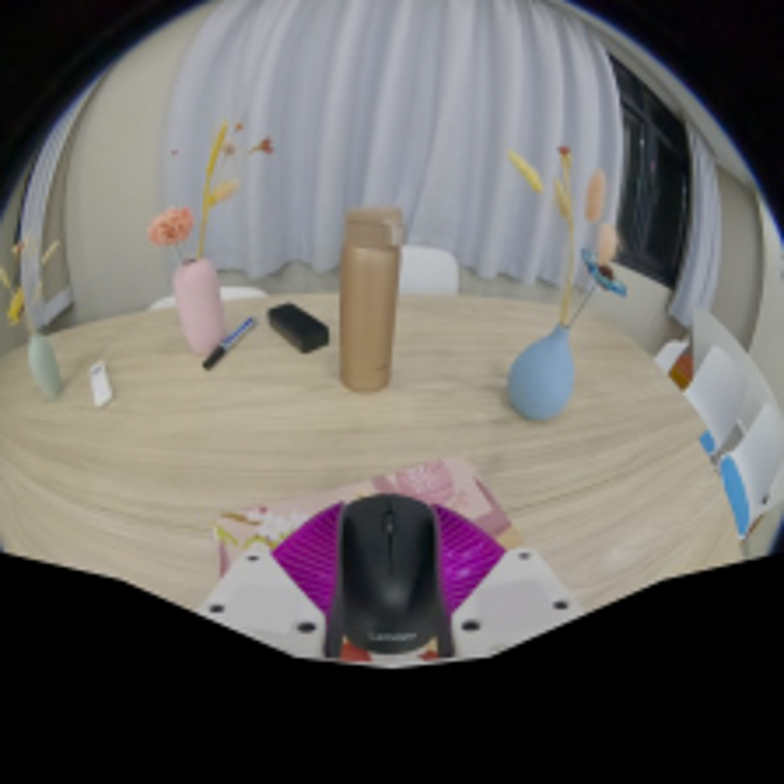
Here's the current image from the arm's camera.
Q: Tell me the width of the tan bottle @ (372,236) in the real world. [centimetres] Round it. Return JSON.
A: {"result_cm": 6}
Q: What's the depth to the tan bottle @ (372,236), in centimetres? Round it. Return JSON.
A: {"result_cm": 26}
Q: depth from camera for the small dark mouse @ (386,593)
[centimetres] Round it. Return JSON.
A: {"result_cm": 10}
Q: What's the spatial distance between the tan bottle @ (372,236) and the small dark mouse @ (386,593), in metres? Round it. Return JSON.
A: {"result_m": 0.27}
